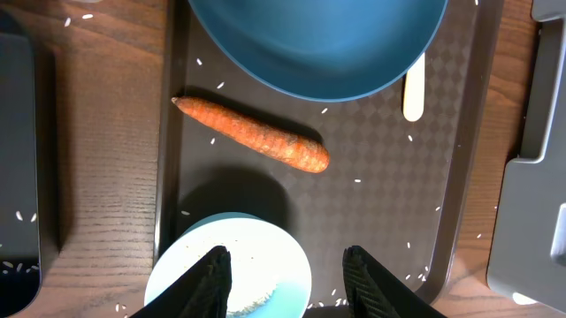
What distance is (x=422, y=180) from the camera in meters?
0.298

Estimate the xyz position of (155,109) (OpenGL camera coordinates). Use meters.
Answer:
(-0.098, 0.038, -0.217)

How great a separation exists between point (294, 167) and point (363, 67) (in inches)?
3.90

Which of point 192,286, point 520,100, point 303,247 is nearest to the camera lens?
point 192,286

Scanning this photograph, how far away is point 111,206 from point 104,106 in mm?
76

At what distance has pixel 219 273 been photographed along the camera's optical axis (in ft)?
0.287

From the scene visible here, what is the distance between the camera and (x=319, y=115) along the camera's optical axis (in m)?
0.253

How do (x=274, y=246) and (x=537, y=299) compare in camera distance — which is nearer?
(x=274, y=246)

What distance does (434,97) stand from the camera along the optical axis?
0.937 ft

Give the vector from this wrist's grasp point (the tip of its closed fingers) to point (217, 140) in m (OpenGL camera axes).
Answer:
(-0.054, 0.049, -0.135)

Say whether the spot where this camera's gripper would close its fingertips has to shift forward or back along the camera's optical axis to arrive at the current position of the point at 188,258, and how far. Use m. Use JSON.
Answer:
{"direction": "forward", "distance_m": 0.119}

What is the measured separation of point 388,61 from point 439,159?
133 mm

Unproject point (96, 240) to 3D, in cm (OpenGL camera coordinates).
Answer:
(-14.6, -6.3, -22.0)

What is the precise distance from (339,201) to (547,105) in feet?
0.803

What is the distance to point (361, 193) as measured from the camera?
278 mm

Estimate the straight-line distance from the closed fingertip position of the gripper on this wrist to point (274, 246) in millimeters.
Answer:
141

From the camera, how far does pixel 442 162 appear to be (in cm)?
30.2

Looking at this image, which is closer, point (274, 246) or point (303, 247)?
point (274, 246)

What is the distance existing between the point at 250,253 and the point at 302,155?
0.096 m

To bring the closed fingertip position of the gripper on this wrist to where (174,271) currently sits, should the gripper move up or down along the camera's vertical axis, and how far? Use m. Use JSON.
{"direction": "down", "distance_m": 0.048}

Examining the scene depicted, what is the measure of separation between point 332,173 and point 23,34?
0.243 metres

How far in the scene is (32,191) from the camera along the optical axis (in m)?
0.200

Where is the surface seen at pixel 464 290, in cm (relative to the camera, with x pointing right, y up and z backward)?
(22.0, -16.1, -34.9)

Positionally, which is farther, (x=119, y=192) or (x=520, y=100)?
(x=520, y=100)

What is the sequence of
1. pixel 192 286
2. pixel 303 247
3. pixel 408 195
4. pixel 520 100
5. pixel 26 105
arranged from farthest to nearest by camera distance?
pixel 520 100 > pixel 408 195 > pixel 303 247 > pixel 26 105 > pixel 192 286

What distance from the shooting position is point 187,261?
216 millimetres

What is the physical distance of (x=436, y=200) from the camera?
1.010 feet
